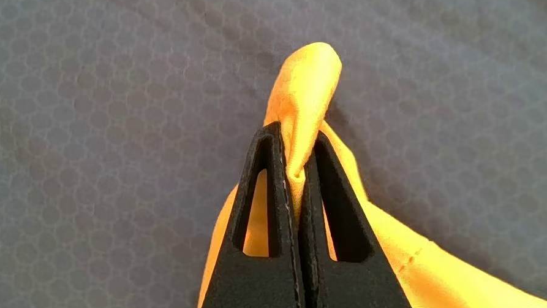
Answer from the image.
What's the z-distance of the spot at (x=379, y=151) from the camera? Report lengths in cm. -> 14 centimetres, roughly.
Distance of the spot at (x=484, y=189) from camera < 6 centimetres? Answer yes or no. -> no
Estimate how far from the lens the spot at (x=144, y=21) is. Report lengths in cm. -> About 15 centimetres from the camera.
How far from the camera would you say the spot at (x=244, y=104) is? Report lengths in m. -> The depth is 0.15 metres.
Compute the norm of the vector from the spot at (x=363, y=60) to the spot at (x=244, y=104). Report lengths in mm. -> Roughly 48 millimetres.
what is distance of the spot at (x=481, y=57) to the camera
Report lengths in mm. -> About 154 millimetres from the camera.
